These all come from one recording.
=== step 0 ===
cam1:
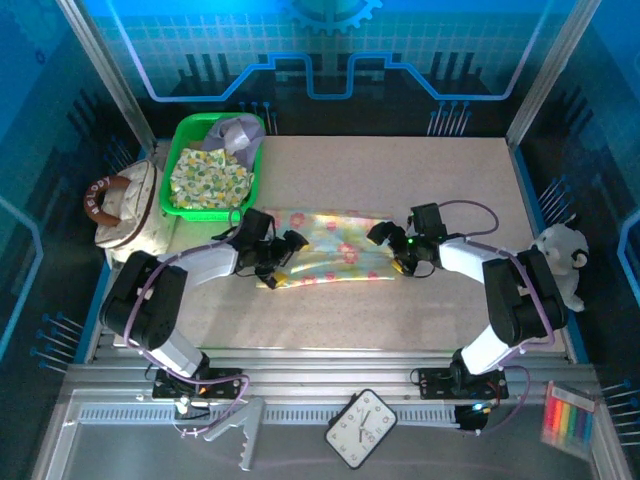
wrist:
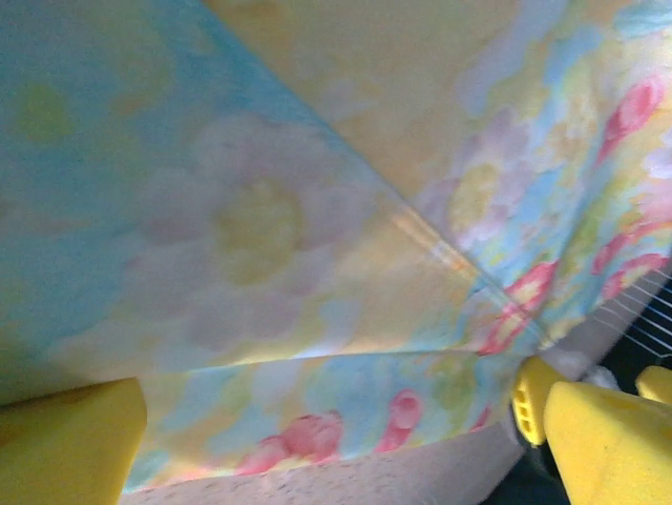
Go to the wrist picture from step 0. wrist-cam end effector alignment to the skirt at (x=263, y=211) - 0.7 in to the left; 1.5 in up
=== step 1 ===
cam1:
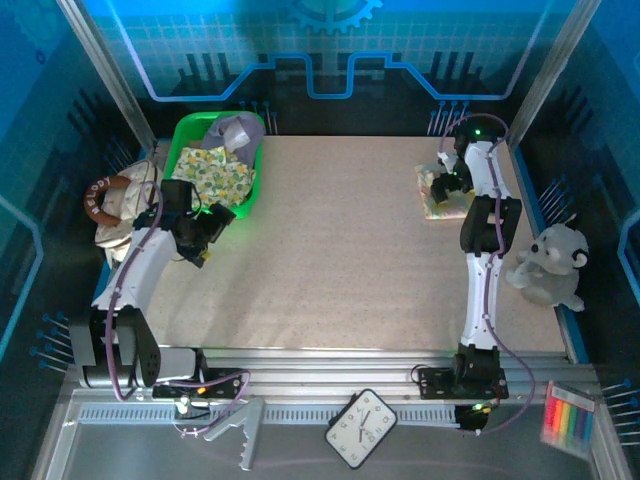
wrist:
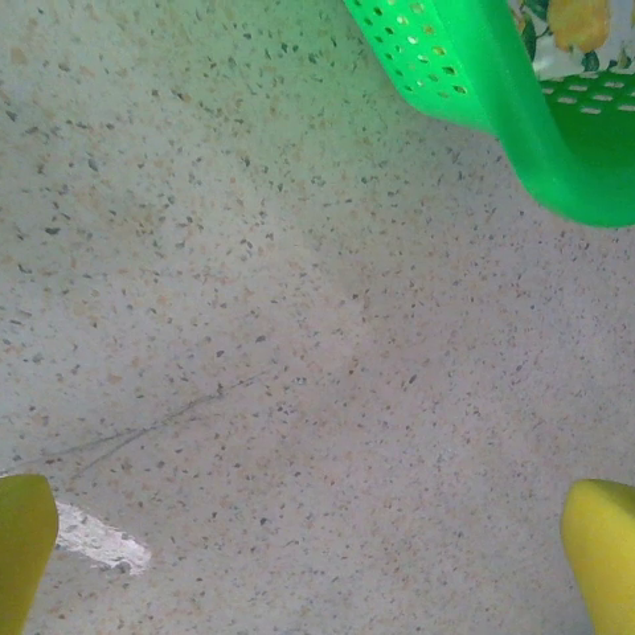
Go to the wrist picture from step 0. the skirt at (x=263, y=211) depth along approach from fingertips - 0.8 in
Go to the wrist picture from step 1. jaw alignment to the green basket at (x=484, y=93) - 1.8 in to the right; 2.5 in up
